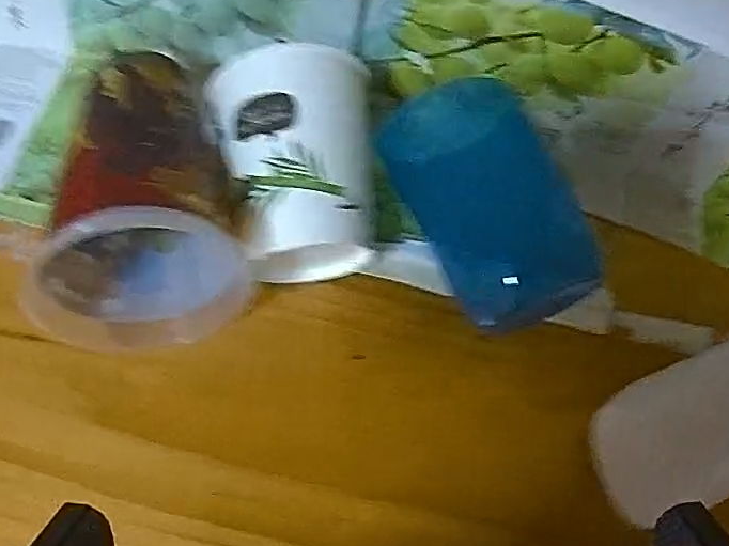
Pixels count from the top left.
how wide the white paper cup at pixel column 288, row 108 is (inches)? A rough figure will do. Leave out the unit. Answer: 2
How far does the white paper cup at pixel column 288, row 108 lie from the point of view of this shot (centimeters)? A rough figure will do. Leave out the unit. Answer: 25
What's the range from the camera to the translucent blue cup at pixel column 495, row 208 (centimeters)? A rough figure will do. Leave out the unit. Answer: 26
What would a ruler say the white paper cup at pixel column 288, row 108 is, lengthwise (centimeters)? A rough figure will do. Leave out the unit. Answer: 10
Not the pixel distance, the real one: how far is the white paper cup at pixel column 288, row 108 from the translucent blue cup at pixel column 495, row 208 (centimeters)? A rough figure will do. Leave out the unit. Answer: 9
